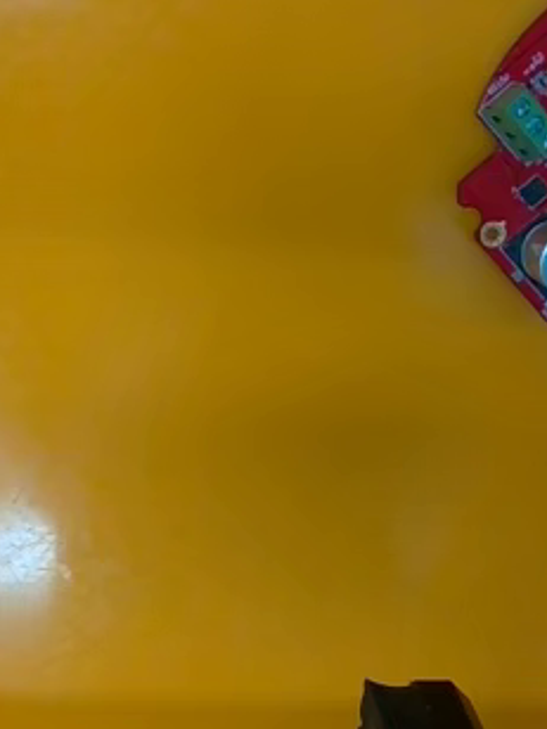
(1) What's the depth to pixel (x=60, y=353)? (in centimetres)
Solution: 23 centimetres
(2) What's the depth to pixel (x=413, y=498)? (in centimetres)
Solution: 27 centimetres
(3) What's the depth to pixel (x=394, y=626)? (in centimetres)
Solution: 29 centimetres
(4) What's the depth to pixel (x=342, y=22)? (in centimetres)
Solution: 21 centimetres
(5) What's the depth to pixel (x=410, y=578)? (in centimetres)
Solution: 28 centimetres
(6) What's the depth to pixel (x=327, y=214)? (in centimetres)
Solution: 23 centimetres
